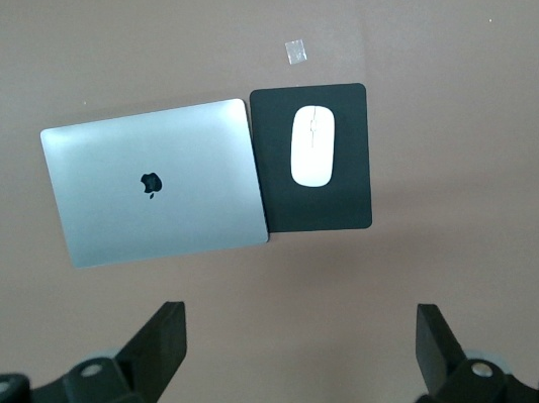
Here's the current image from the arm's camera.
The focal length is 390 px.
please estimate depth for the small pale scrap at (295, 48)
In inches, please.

~21.1 inches.

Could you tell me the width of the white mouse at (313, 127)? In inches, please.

~2.3 inches.

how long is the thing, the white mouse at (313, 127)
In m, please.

~0.112 metres.

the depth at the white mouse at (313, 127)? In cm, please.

~53.8 centimetres.

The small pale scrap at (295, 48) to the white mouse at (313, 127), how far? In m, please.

~0.111 metres.

